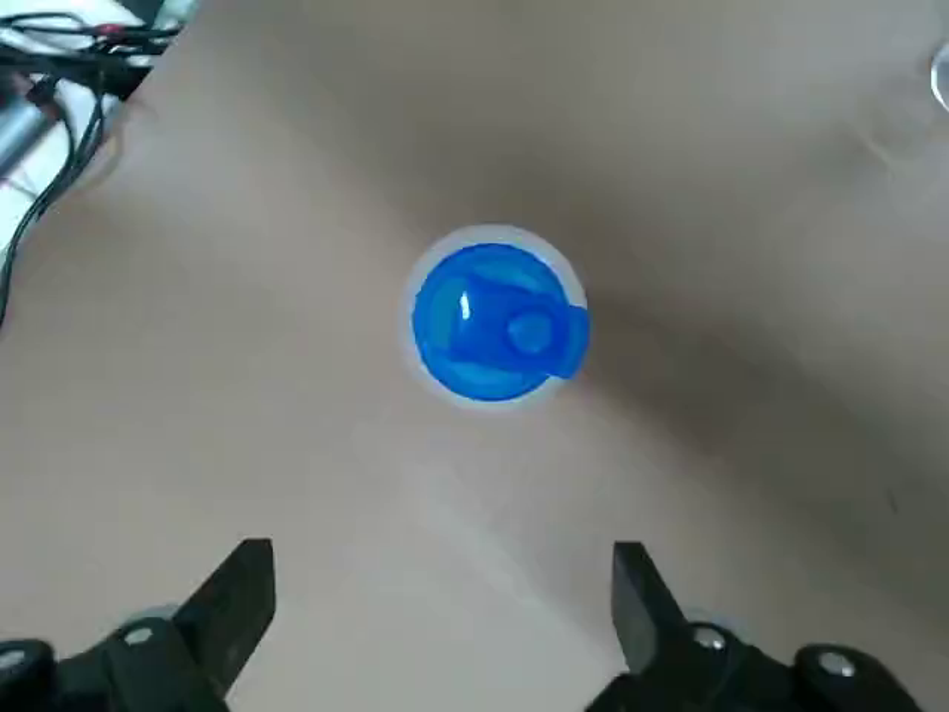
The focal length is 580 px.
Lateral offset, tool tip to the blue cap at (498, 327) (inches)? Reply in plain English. To be in line with the blue cap at (498, 327), the fingertips should slide 0.6 inches right.
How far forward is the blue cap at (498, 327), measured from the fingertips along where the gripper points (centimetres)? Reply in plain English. Looking down the gripper's axis, the fingertips are behind the blue cap at (498, 327) by 6.5 centimetres.
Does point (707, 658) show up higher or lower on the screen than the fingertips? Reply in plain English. Point (707, 658) is lower in the photo.
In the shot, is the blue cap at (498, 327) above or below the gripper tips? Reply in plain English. The blue cap at (498, 327) appears above the gripper tips in the shot.
